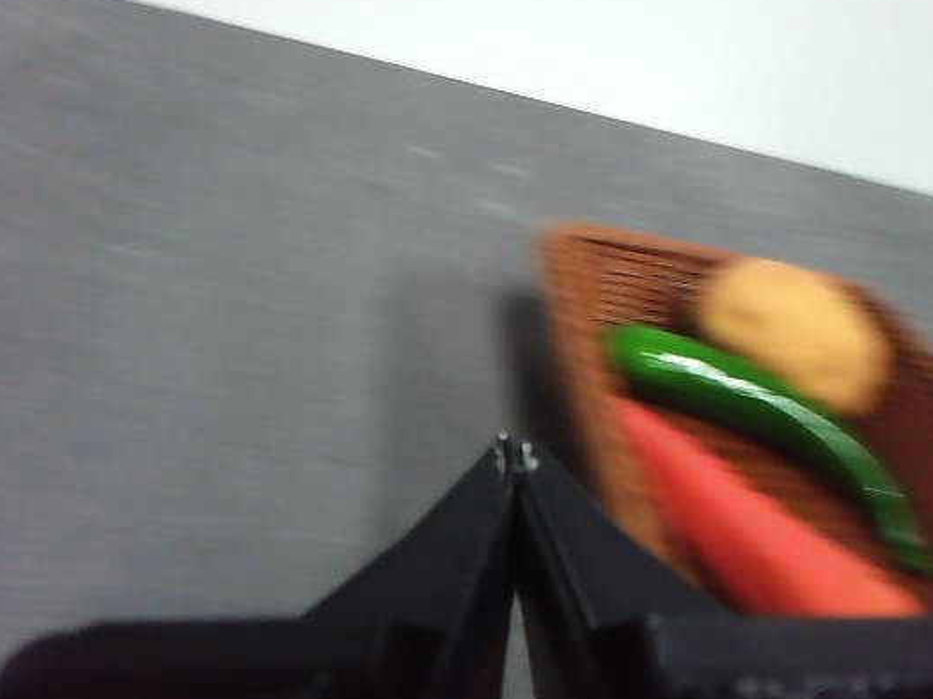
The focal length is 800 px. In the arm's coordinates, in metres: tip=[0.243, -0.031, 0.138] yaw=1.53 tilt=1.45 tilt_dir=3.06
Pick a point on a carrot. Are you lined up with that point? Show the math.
Carrot: pixel (776, 565)
Going straight down, the gripper lands: below the image
Gap right in the image ≈ 0.112 m
Gap up in the image ≈ 0.096 m
Image right, in the arm's axes = (cos(yaw), sin(yaw)) = (cos(1.53), sin(1.53)) = (0.041, 0.999)
Image up, in the arm's axes = (-sin(yaw), cos(yaw)) = (-0.999, 0.041)
Move = gap right × image right + gap up × image up = 0.112 × (0.041, 0.999) + 0.096 × (-0.999, 0.041) = (-0.091, 0.116) m
Goal = tip + move = (0.243, -0.031) + (-0.091, 0.116) = (0.152, 0.085) m
Length of the move = √((-0.091)² + 0.116²) = 0.147 m
Lined up (within 0.02 m)? 0.147 ≥ 0.02, so no
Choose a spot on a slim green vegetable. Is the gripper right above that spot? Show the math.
Slim green vegetable: pixel (669, 369)
Going straight down, the gripper lands: below the image
Gap right in the image ≈ 0.097 m
Gap up in the image ≈ 0.206 m
Image right, in the arm's axes = (cos(yaw), sin(yaw)) = (cos(1.53), sin(1.53)) = (0.041, 0.999)
Image up, in the arm's axes = (-sin(yaw), cos(yaw)) = (-0.999, 0.041)
Move = gap right × image right + gap up × image up = 0.097 × (0.041, 0.999) + 0.206 × (-0.999, 0.041) = (-0.202, 0.105) m
Goal = tip + move = (0.243, -0.031) + (-0.202, 0.105) = (0.041, 0.074) m
Length of the move = √((-0.202)² + 0.105²) = 0.228 m
Lined up (within 0.02 m)? 0.228 ≥ 0.02, so no
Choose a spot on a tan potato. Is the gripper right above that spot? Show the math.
Tan potato: pixel (776, 313)
Going straight down, the gripper lands: below the image
Gap right in the image ≈ 0.136 m
Gap up in the image ≈ 0.222 m
Image right, in the arm's axes = (cos(yaw), sin(yaw)) = (cos(1.53), sin(1.53)) = (0.041, 0.999)
Image up, in the arm's axes = (-sin(yaw), cos(yaw)) = (-0.999, 0.041)
Move = gap right × image right + gap up × image up = 0.136 × (0.041, 0.999) + 0.222 × (-0.999, 0.041) = (-0.216, 0.145) m
Goal = tip + move = (0.243, -0.031) + (-0.216, 0.145) = (0.027, 0.114) m
Length of the move = √((-0.216)² + 0.145²) = 0.260 m
Lined up (within 0.02 m)? 0.260 ≥ 0.02, so no
